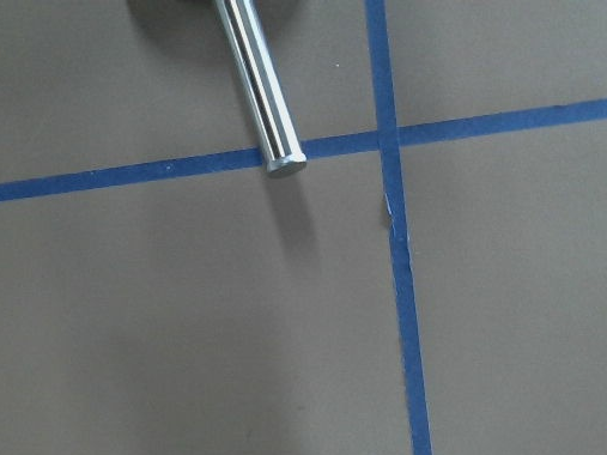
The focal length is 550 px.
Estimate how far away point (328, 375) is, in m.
0.303
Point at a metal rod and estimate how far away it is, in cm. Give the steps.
Position in the image: (279, 144)
Edge pixels: (244, 89), (277, 79)
Size in the image = √((277 - 244)² + (89 - 79)²) = 34 px
True size ≈ 1.5 cm
Depth = focal length × true size / size in the image = 550 × 1.5 / 34 = 24.3 cm
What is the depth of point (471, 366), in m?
0.297
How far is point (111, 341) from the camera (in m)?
0.311
